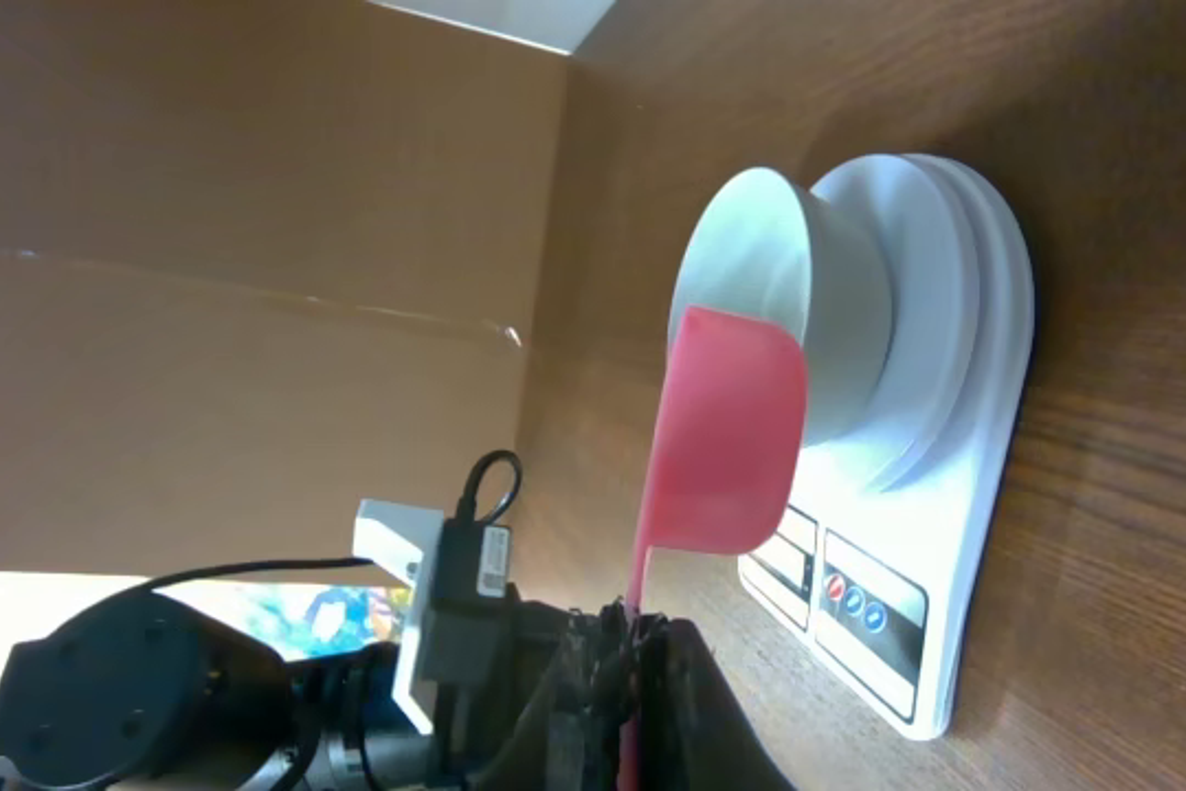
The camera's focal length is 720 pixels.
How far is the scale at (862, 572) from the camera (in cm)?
29.6
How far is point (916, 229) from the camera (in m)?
0.260
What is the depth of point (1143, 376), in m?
0.217
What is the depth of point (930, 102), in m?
0.319
